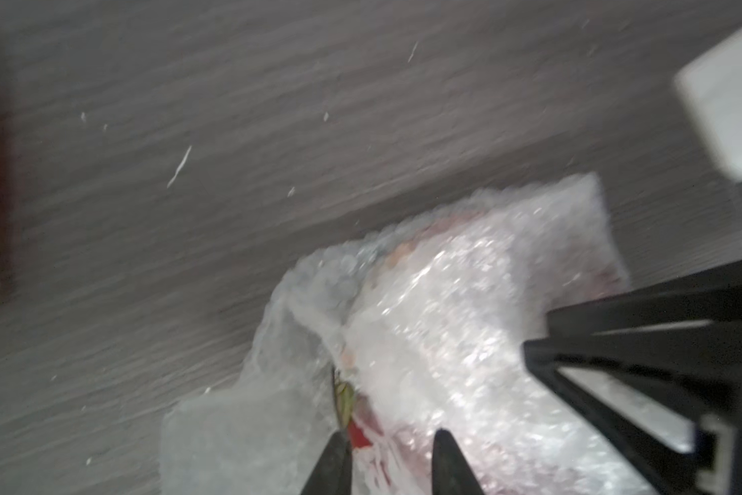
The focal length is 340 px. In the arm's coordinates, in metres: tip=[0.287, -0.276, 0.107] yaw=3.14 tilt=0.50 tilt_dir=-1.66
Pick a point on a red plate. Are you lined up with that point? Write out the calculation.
Red plate: at (359, 436)
Where the gripper would land: (373, 388)
Error right in the picture ≈ -0.006 m
Error up in the picture ≈ -0.021 m
Picture right, in the arm's axes = (cos(yaw), sin(yaw)) = (cos(3.14), sin(3.14)) = (-1.000, 0.002)
Picture up, in the arm's axes = (-sin(yaw), cos(yaw)) = (-0.002, -1.000)
Move = error right · picture right + error up · picture up = -0.006 · (-1.000, 0.002) + (-0.021) · (-0.002, -1.000) = (0.006, 0.021) m
Goal = tip + move = (0.287, -0.276) + (0.006, 0.021) = (0.293, -0.255) m
Length of the move = √(0.006² + 0.021²) = 0.022 m
Lined up (within 0.02 m)? 0.022 ≥ 0.02, so no
